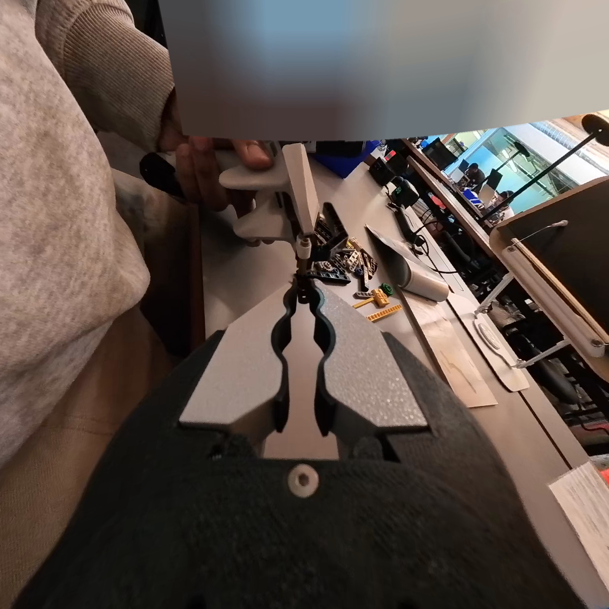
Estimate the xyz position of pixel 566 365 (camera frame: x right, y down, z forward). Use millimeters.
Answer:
(1390, 326, 1356)

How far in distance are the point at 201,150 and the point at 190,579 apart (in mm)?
219

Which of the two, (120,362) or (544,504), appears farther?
(544,504)

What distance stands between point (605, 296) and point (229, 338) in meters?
0.560

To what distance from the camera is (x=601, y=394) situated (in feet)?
4.115

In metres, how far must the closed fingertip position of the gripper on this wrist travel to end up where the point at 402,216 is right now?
0.621

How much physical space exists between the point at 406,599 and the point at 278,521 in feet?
0.070

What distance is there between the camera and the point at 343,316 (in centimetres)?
10.3

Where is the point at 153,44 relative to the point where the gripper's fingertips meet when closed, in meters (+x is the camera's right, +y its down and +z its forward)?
(-0.108, -0.172, 0.030)

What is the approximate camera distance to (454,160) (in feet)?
10.224

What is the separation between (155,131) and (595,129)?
412.3 centimetres

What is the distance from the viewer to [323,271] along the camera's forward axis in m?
0.296

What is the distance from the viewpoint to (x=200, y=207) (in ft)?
0.803

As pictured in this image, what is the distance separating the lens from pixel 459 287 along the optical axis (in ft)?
2.225

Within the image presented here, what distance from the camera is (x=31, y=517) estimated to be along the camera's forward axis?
111mm

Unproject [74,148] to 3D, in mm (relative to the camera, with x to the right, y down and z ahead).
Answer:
(-104, -70, 116)

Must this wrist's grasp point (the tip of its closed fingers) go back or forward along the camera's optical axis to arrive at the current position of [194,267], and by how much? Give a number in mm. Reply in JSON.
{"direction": "forward", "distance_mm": 60}

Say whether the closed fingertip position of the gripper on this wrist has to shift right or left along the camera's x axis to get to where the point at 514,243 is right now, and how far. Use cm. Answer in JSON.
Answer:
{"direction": "right", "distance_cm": 38.9}

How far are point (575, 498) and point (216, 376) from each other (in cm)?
57.0

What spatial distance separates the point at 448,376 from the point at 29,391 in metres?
0.390

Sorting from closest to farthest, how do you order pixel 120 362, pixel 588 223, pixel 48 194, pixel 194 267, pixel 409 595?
pixel 409 595
pixel 48 194
pixel 120 362
pixel 194 267
pixel 588 223

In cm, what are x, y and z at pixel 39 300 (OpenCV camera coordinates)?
(-9.6, -0.2, 9.2)

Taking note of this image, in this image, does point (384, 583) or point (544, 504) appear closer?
point (384, 583)

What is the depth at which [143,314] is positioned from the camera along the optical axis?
8.30 inches

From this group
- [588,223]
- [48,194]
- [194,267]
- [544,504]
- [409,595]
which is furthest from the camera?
[588,223]

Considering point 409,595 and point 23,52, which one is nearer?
point 409,595

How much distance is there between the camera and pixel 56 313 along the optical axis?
97 millimetres
